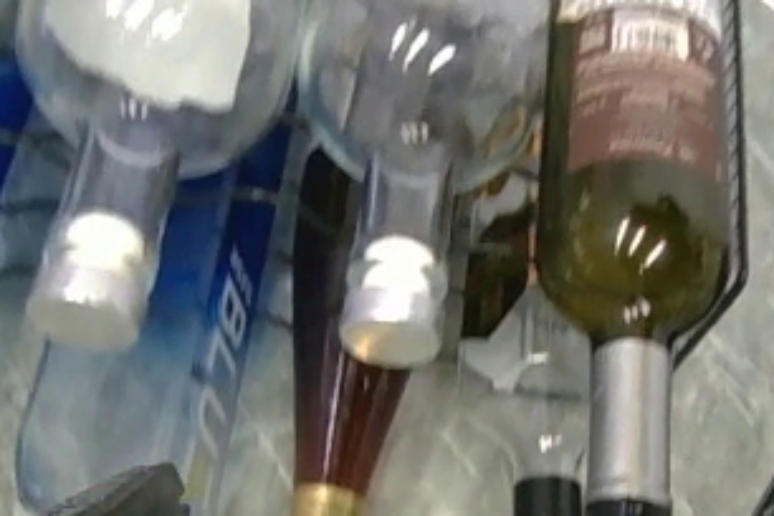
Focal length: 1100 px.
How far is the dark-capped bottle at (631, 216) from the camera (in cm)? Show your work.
Physical size ≈ 6.9 cm
Edge pixels: (540, 216), (729, 216)
Apparent size = 729 - 540 = 189 px
Distance from the camera = focal length · physical size / apparent size = 1100 · 6.9 / 189 = 40.2 cm
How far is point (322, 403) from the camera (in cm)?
45.3
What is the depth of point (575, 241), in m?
0.39
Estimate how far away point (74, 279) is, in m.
0.32
